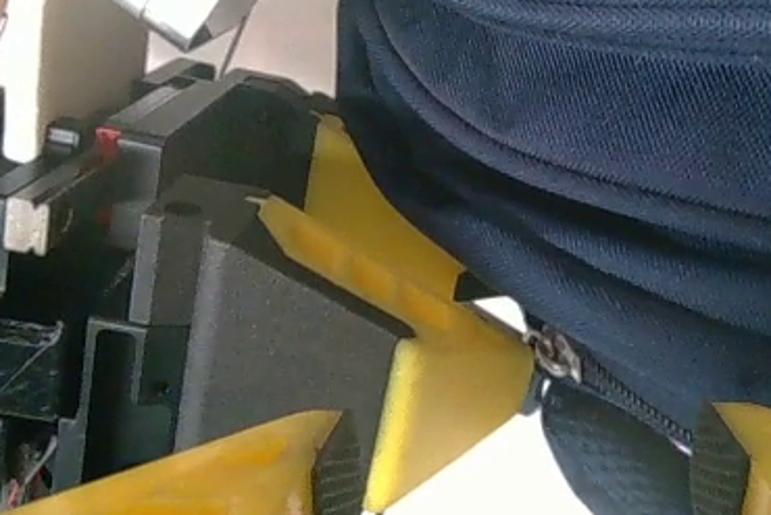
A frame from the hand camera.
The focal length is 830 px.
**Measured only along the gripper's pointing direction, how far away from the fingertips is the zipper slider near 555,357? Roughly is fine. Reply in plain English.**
The forward distance from the fingertips along the gripper's pointing direction to the zipper slider near 555,357 is 5 cm.

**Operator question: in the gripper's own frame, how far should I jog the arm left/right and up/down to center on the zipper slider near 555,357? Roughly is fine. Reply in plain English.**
The sideways and vertical offset from the gripper's axis to the zipper slider near 555,357 is 1 cm to the right and 3 cm down.

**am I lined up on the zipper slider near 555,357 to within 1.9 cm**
no

